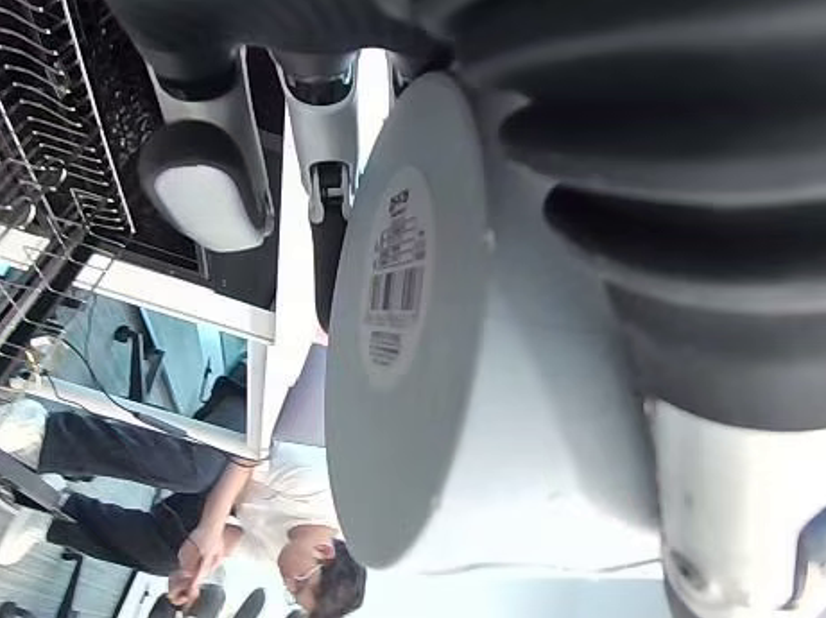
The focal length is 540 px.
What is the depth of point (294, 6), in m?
0.077
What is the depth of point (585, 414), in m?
0.075
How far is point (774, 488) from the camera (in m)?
0.065
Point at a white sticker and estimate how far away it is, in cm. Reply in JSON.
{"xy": [396, 289], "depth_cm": 10.0}
